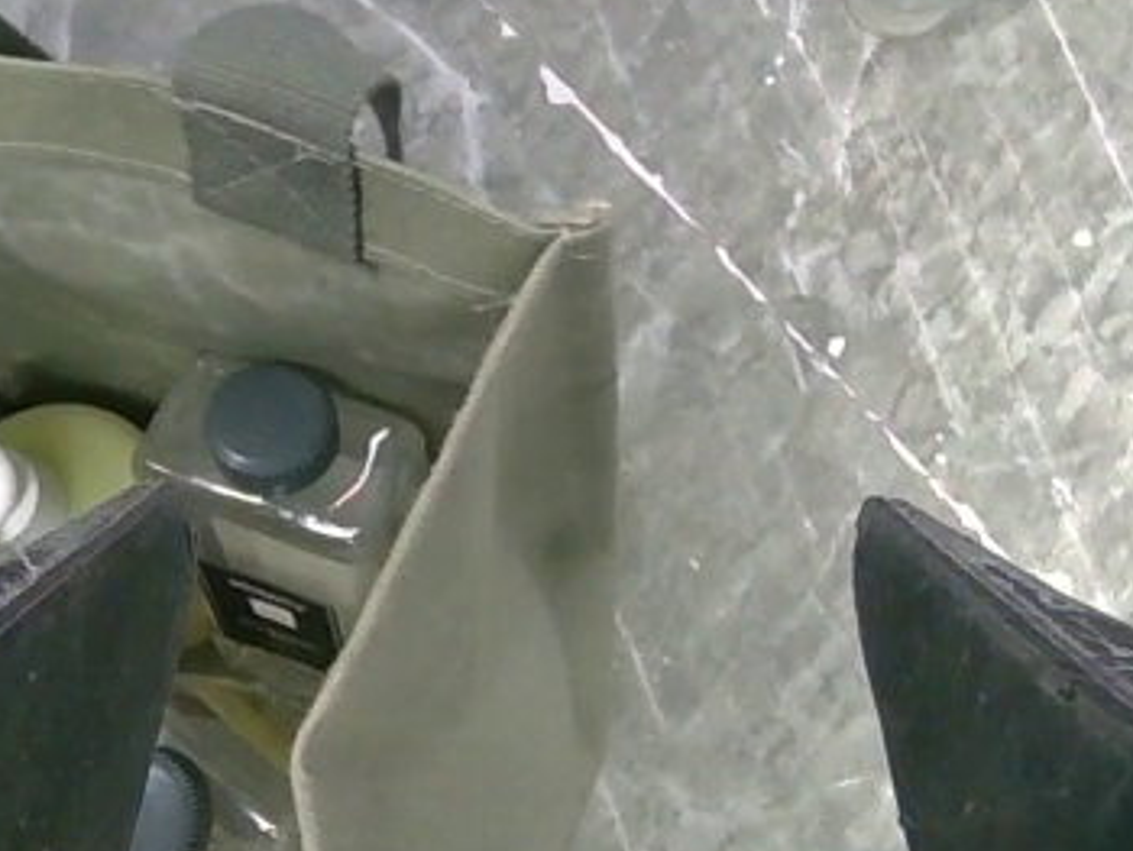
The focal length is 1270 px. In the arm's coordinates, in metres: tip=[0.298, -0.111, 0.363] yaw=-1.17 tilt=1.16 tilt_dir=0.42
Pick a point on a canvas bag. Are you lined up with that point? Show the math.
Canvas bag: at (461, 642)
Spot straight below the gripper: (599, 661)
Gap right in the image ≈ -0.022 m
Gap up in the image ≈ -0.008 m
Image right, in the arm's axes = (cos(yaw), sin(yaw)) = (cos(-1.17), sin(-1.17)) = (0.390, -0.921)
Image up, in the arm's axes = (-sin(yaw), cos(yaw)) = (0.921, 0.390)
Move = gap right × image right + gap up × image up = -0.022 × (0.390, -0.921) + (-0.008) × (0.921, 0.390) = (-0.016, 0.017) m
New position = tip + move = (0.298, -0.111) + (-0.016, 0.017) = (0.282, -0.094) m
Length of the move = √((-0.016)² + 0.017²) = 0.023 m
Lined up (within 0.02 m)? 0.023 ≥ 0.02, so no
